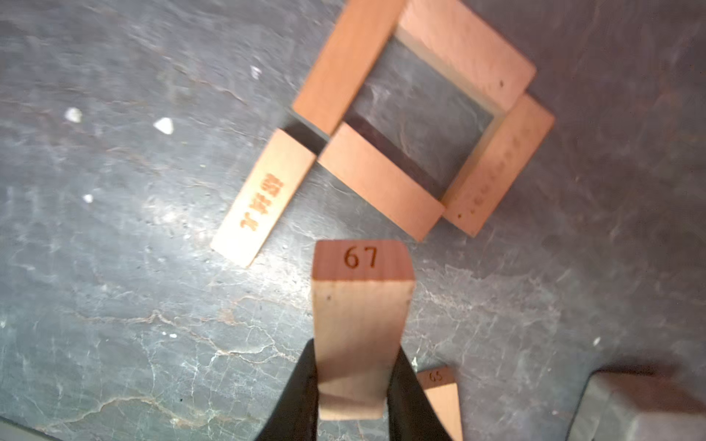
| the spot at column 246, row 131 depth from viewpoint | 14.3 cm |
| camera depth of the spot at column 111, row 228 | 15.1 cm |
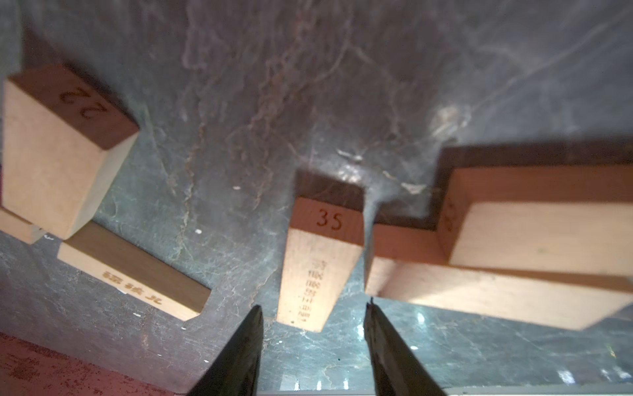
| the spot at column 83, row 83 depth from viewpoint | 6.6 cm |
| camera depth of the spot at column 155, row 340 | 25.7 cm |
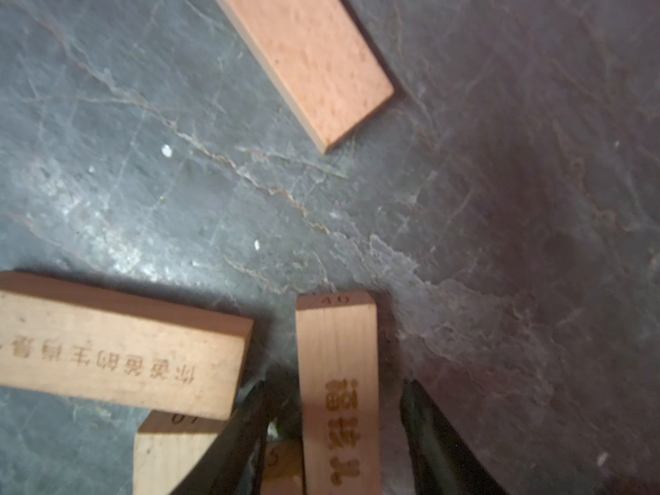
| the spot at column 236, row 142 depth from viewpoint | 8.9 cm |
| camera depth of the spot at column 56, row 413 | 9.5 cm |
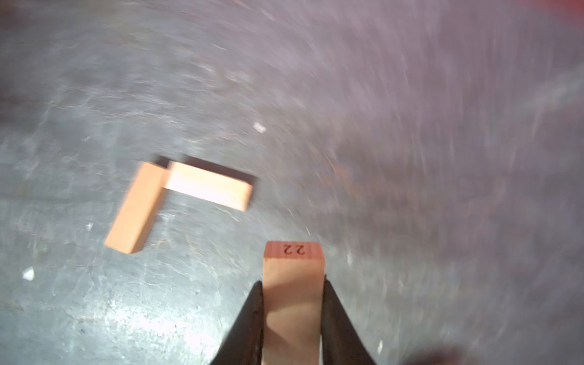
| the spot at column 437, row 33 depth from viewpoint | 25.4 cm |
| camera depth of the spot at column 484, row 46 | 25.7 cm |
